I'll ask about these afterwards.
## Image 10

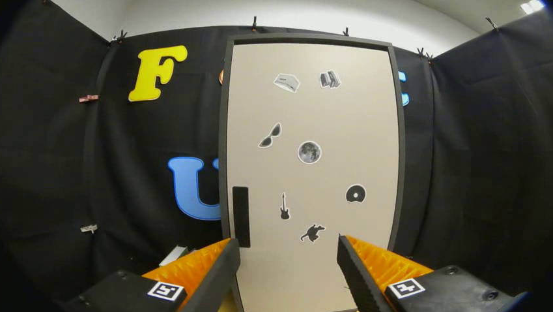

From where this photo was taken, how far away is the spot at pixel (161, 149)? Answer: 0.79 m
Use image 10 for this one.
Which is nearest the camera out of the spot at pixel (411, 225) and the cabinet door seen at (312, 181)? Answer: the cabinet door seen at (312, 181)
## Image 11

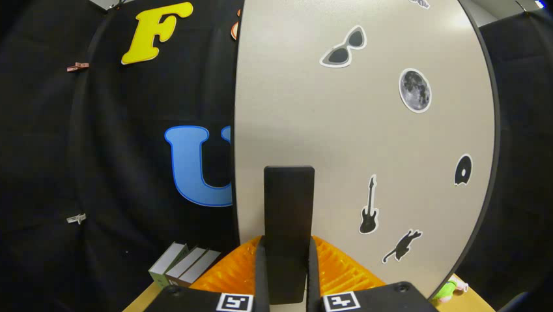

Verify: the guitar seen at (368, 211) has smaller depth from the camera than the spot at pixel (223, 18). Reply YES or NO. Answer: YES
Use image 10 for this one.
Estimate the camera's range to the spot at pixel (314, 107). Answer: 0.37 m
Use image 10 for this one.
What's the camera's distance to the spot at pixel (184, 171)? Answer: 0.80 m
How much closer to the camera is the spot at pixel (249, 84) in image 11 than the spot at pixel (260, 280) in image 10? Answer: 0.23 m
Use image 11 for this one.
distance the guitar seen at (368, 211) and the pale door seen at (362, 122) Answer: 0.09 m
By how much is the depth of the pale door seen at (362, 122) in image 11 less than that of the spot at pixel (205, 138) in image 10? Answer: 0.63 m
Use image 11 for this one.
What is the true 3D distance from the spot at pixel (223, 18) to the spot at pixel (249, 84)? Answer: 0.63 m
